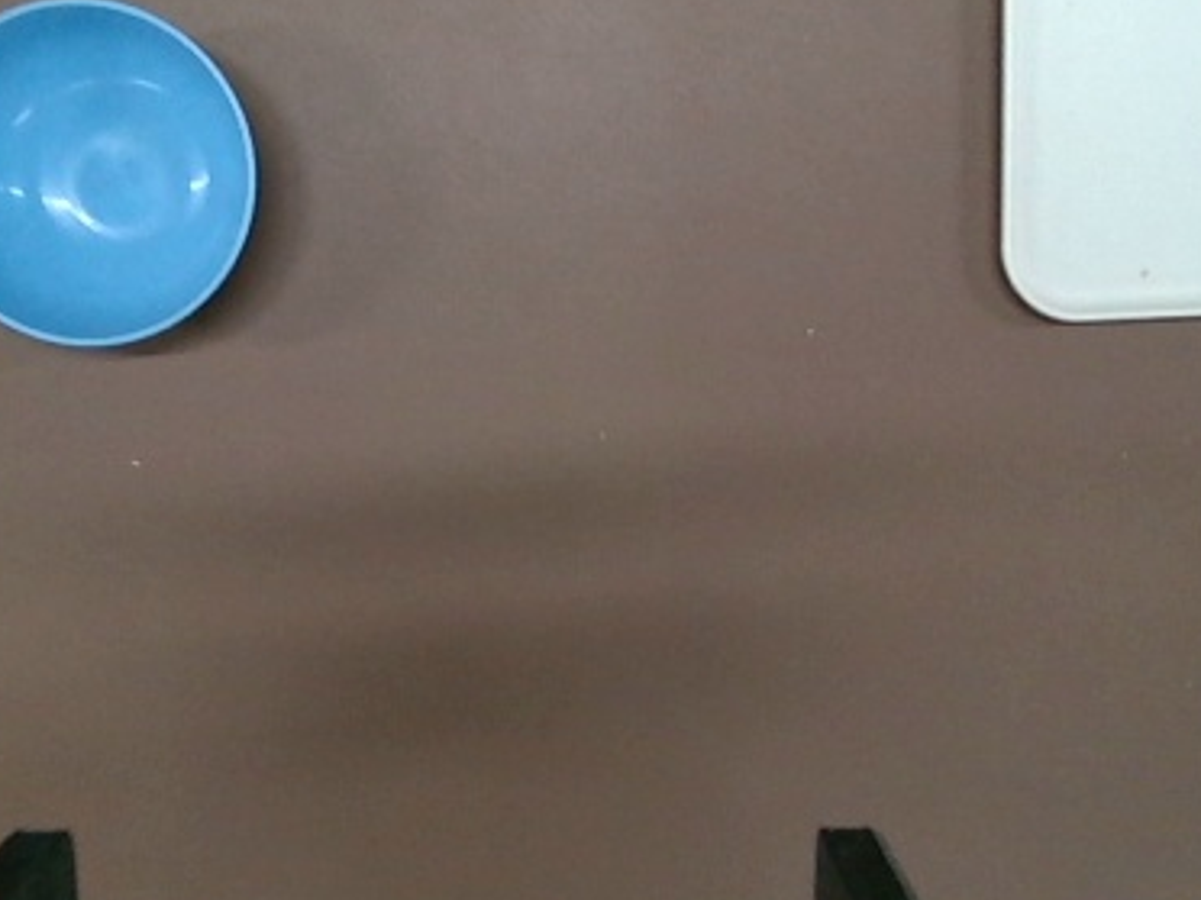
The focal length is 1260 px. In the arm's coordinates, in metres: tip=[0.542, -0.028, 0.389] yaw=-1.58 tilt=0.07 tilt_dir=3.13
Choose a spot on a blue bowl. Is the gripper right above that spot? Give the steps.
Blue bowl: pixel (85, 172)
Where the gripper would land: (506, 385)
Error right in the picture: about -0.174 m
Error up in the picture: about 0.095 m
Picture right, in the arm's axes = (cos(yaw), sin(yaw)) = (cos(-1.58), sin(-1.58)) = (-0.009, -1.000)
Picture up, in the arm's axes = (-sin(yaw), cos(yaw)) = (1.000, -0.009)
Move = error right * picture right + error up * picture up = -0.174 * (-0.009, -1.000) + 0.095 * (1.000, -0.009) = (0.097, 0.173) m
Goal = tip + move = (0.542, -0.028) + (0.097, 0.173) = (0.639, 0.145) m
Distance to move = sqrt(0.097^2 + 0.173^2) = 0.198 m
Lined up (within 0.02 m)? 0.198 >= 0.02, so no
